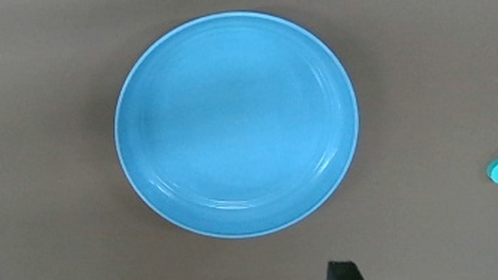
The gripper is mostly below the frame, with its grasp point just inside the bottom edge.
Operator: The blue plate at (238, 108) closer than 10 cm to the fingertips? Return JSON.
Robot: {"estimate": false}
